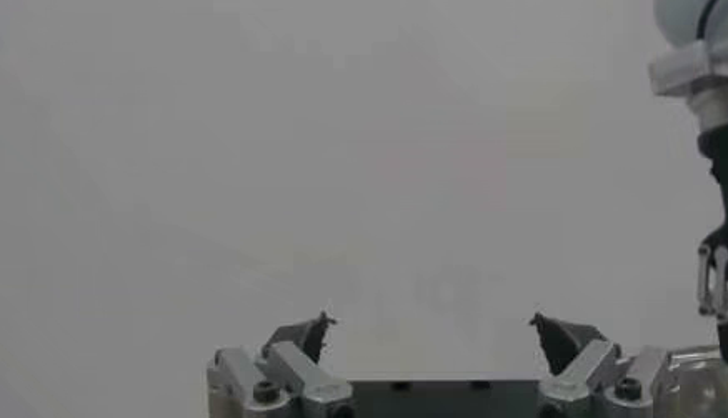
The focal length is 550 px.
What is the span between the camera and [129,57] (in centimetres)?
67.4

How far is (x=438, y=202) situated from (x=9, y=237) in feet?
1.640

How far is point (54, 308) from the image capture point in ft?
2.123

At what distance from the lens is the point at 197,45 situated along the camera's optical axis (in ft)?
2.231

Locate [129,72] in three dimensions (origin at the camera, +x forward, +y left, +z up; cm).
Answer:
(67.2, 28.0, 16.4)

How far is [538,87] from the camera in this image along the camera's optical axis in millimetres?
699

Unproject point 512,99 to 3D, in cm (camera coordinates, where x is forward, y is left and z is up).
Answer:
(69.6, -19.3, 14.2)

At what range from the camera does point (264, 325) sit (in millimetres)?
658

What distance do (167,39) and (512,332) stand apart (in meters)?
0.554

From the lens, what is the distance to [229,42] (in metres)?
0.683

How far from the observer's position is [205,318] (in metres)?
0.655

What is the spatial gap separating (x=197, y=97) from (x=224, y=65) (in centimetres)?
5.1

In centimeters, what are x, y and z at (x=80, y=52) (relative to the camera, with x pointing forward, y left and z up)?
(67.0, 33.6, 18.6)

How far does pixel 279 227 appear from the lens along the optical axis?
669 mm

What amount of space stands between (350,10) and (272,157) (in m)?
0.212

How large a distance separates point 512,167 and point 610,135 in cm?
14.2

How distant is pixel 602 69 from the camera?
704 mm

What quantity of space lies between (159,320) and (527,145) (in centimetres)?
49.5
